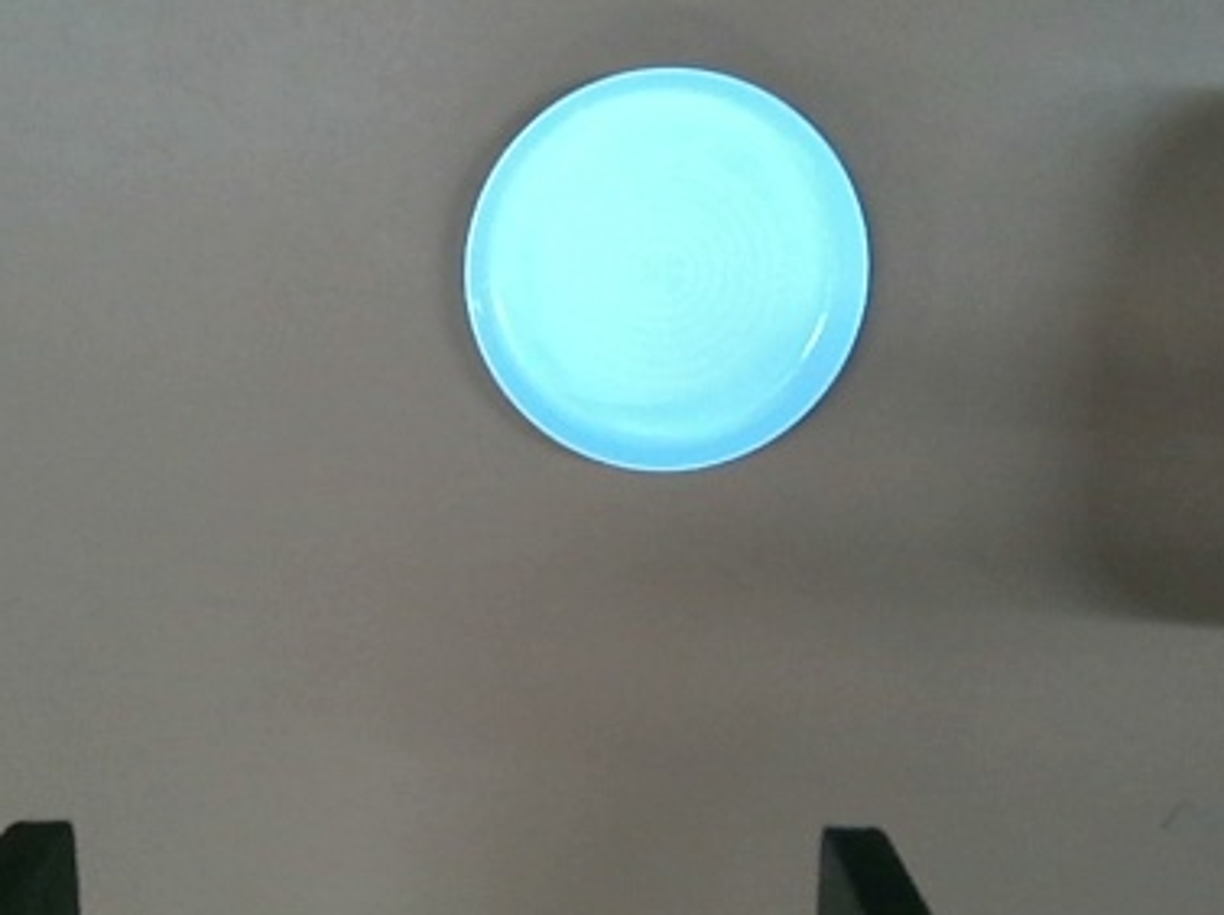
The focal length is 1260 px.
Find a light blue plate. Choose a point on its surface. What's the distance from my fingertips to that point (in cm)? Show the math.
Where the fingertips would meet: pixel (447, 898), depth ≈ 16.4 cm
Light blue plate: pixel (670, 238), depth ≈ 59.1 cm
Ahead = object depth − fingertip depth = 59.1 − 16.4 = 42.7 cm
Right of the fingertips ≈ 7.8 cm
Down from the fingertips ≈ -14.9 cm
Distance = √(ahead² + right² + down²) = √(42.7² + 7.8² + (-14.9)²) = 45.9 cm
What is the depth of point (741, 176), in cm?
58.3
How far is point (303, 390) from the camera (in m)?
0.614
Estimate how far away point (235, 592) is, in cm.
63.4
